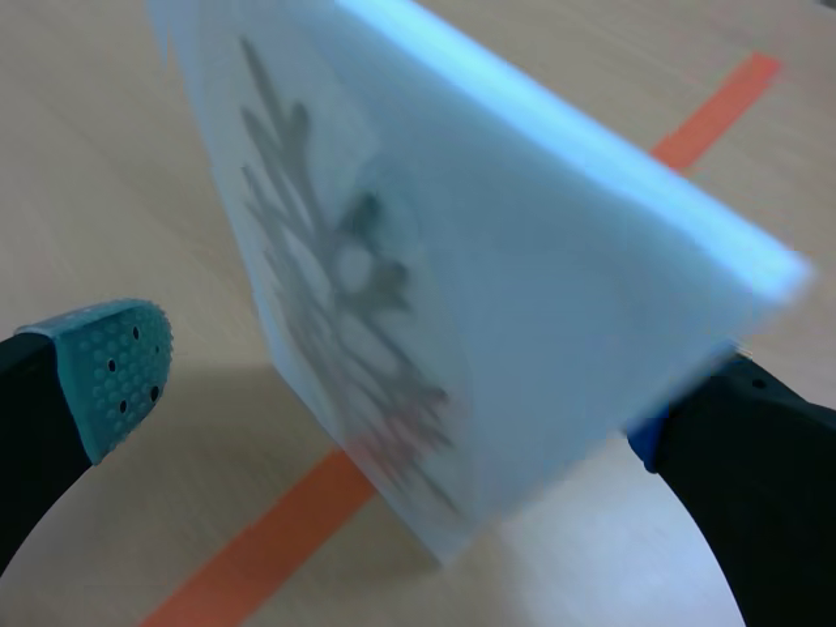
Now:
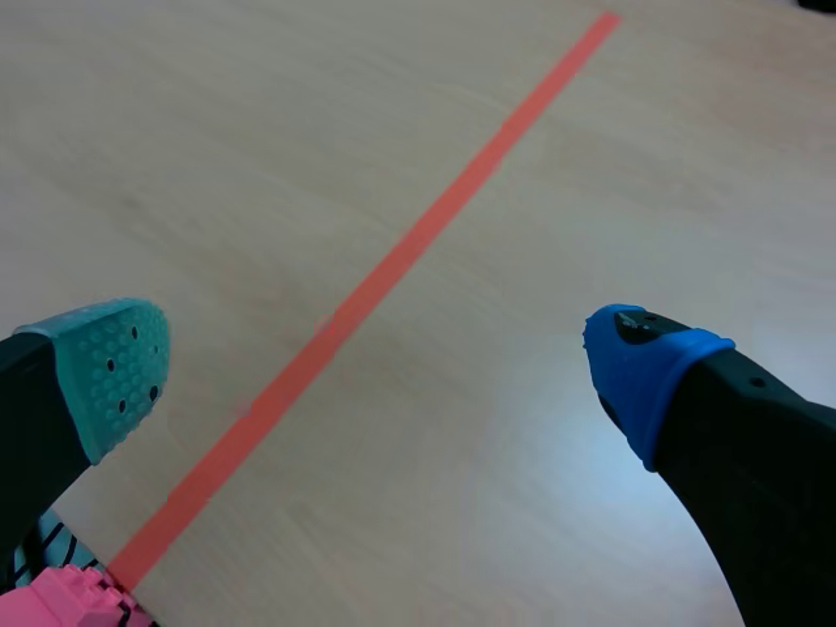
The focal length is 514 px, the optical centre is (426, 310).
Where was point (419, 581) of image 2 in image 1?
out of view
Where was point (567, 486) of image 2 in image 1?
out of view
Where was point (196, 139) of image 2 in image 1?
[45, 147]
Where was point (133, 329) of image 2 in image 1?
on the gripper
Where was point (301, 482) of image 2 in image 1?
out of view
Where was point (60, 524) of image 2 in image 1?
out of view
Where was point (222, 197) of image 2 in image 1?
[40, 268]
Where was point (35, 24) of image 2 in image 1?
out of view
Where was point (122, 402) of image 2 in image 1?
on the gripper
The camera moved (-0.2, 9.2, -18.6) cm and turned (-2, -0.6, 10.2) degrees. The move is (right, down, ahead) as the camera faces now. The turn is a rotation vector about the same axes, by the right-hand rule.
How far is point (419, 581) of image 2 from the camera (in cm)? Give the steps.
Same point in image 1: out of view, so can't triangulate
Estimated depth ≈ 26.1 cm
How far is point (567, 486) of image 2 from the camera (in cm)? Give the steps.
Same point in image 1: out of view, so can't triangulate
Estimated depth ≈ 28.1 cm
